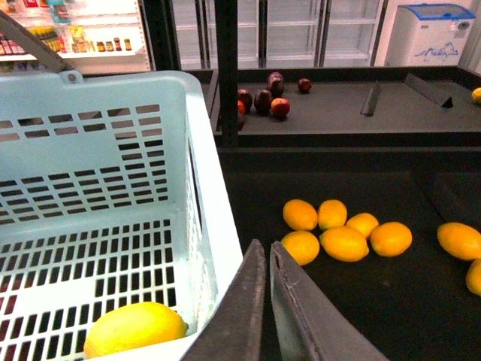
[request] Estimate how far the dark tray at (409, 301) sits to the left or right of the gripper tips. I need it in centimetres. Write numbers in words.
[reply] four centimetres to the right
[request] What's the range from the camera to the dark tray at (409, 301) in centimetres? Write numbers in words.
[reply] eight centimetres
